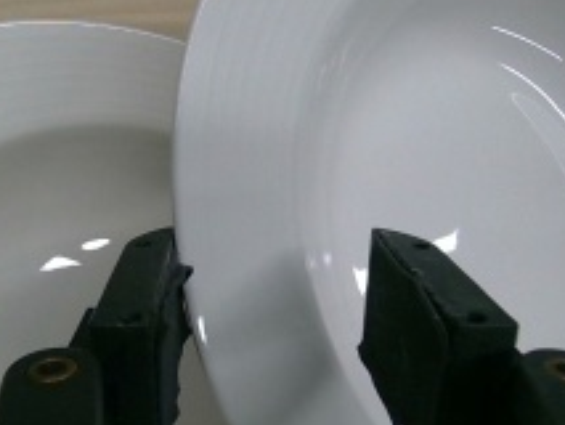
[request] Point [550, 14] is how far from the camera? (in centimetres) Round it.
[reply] Point [550, 14] sits about 18 centimetres away.
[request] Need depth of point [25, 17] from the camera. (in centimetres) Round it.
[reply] It's roughly 21 centimetres from the lens.
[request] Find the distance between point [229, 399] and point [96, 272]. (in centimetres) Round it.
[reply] About 9 centimetres.
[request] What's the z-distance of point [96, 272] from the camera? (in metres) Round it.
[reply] The camera is 0.17 metres from point [96, 272].
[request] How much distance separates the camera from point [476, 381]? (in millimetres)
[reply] About 73 millimetres from the camera.
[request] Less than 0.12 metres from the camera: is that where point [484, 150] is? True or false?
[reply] False
